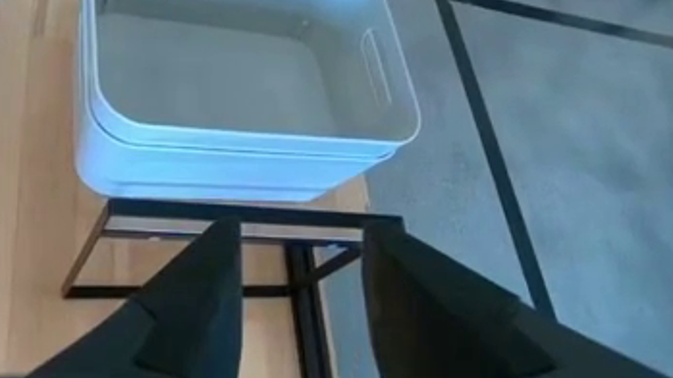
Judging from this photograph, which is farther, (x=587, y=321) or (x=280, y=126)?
(x=587, y=321)

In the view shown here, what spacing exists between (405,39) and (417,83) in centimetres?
17.3

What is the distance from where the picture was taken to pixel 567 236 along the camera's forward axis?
2056mm

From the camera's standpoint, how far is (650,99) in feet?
8.78

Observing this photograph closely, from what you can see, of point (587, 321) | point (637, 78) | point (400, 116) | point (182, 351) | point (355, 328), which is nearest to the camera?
point (182, 351)

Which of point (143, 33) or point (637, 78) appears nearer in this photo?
point (143, 33)

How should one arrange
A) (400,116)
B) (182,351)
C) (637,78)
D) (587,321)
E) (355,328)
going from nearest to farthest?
(182,351)
(400,116)
(355,328)
(587,321)
(637,78)

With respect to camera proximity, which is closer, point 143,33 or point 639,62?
point 143,33

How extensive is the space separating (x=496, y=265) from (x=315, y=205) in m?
1.46

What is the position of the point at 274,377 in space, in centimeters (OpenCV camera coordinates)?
(-5.5, 16.0, 54.4)

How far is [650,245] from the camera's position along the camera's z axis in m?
2.24

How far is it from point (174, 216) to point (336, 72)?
176mm

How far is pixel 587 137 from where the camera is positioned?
7.699 ft

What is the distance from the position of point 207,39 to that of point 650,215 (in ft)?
7.26

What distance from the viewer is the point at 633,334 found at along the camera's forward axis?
6.574 ft

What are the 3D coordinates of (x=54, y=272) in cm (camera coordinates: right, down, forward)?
(-22.7, 6.8, 48.0)

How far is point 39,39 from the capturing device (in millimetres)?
555

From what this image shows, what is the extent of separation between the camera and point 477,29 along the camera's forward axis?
7.592ft

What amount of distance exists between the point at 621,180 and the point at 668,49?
0.95 m

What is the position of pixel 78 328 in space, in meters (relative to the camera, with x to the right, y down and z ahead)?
(-0.203, 0.110, 0.473)

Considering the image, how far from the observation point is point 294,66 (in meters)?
0.46

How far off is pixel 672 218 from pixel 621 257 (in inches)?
14.60

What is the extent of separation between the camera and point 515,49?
2.38 meters
